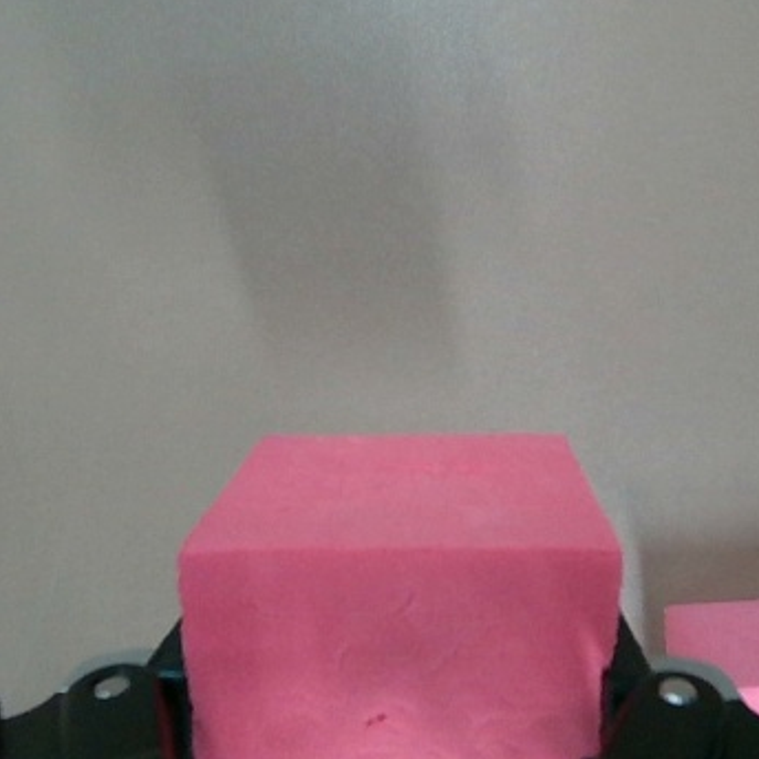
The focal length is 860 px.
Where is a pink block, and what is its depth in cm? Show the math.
Pixel: (400, 601)
Opposite edges: (184, 634), (614, 634)
Apparent span = 614 - 184 = 430 px
Actual span ≈ 5.5 cm
Depth = focal length × actual span / apparent span = 860 × 5.5 / 430 = 11.0 cm
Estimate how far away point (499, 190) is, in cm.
29.9
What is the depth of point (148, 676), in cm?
10.6
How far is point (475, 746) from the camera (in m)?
0.11
